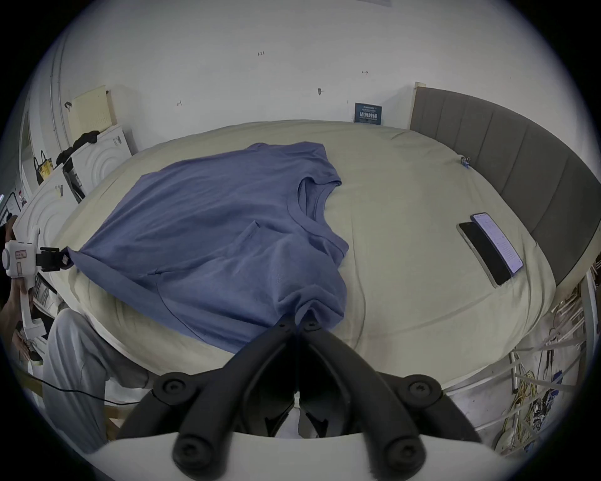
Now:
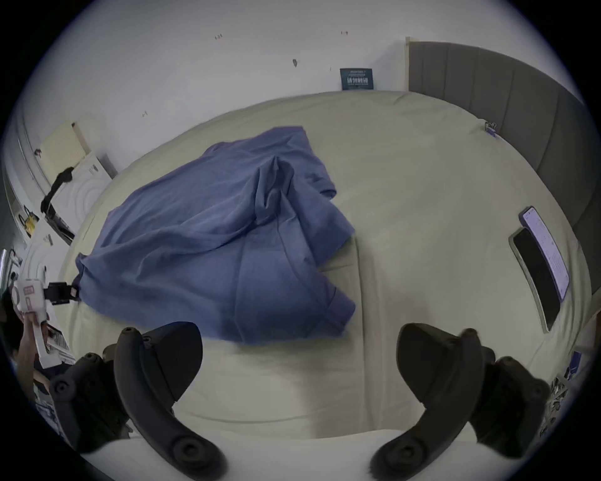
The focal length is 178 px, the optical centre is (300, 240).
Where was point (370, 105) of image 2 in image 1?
[373, 137]
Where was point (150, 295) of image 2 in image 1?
[207, 219]
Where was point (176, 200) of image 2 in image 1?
[226, 172]
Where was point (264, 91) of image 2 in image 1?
[289, 110]
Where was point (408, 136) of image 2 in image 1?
[393, 161]
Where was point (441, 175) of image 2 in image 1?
[409, 184]
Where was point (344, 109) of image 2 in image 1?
[353, 138]
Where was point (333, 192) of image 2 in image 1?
[339, 182]
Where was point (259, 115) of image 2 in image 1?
[286, 130]
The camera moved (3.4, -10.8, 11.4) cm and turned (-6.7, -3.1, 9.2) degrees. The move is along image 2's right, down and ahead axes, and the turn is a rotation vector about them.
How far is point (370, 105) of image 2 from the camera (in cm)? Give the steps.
Match in image 1: (373, 137)
Lens distortion: too large to triangulate
Estimated depth ~ 38.8 cm
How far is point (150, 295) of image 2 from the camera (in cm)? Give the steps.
Match in image 1: (207, 219)
Lens distortion: too large to triangulate
Estimated depth ~ 15.5 cm
